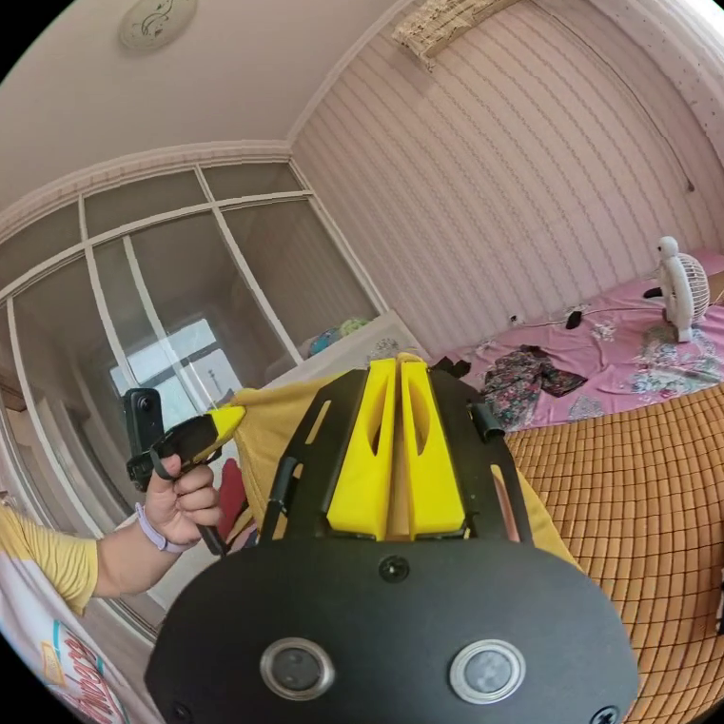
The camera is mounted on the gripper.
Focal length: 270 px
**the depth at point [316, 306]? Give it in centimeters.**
Approximately 207.3 centimeters.

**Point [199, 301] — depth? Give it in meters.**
Approximately 1.550 meters.

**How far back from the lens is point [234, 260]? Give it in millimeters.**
Approximately 1700 millimeters.

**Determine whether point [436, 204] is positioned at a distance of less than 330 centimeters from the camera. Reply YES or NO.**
YES.

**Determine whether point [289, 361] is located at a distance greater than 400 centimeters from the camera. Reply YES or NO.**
NO.

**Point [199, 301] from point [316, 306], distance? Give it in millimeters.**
Approximately 875 millimeters.

